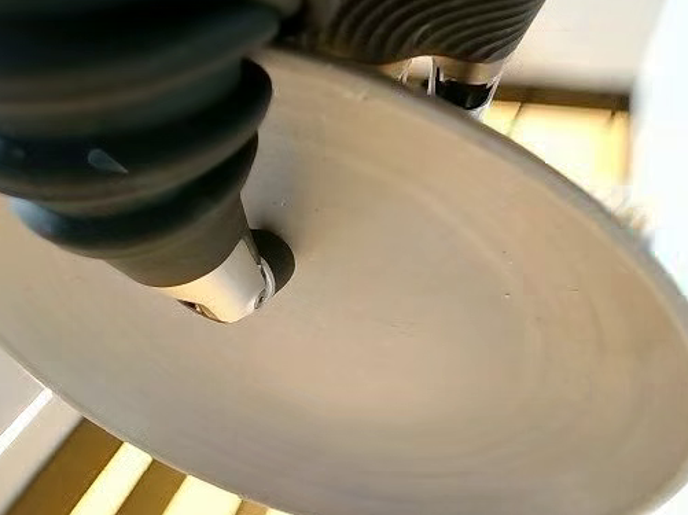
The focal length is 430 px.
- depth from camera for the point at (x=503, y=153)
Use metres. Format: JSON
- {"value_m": 0.08}
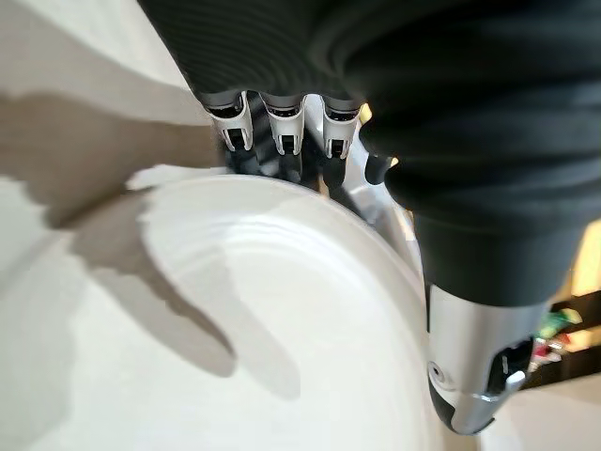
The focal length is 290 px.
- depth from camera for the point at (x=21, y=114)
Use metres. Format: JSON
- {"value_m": 0.15}
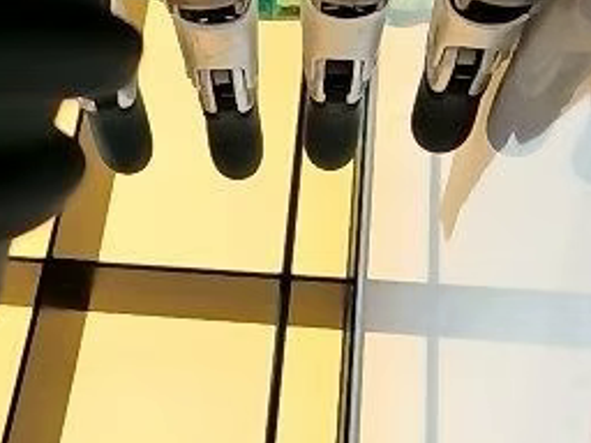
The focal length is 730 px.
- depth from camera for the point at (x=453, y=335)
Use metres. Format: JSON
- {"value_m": 0.16}
